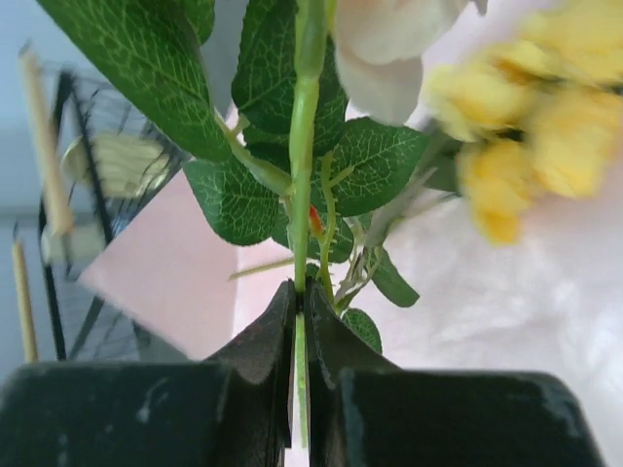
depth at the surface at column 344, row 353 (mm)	79
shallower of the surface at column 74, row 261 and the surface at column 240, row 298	surface at column 240, row 298
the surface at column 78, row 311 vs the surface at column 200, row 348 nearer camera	surface at column 200, row 348
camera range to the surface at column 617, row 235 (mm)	204
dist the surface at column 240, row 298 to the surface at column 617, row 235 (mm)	379
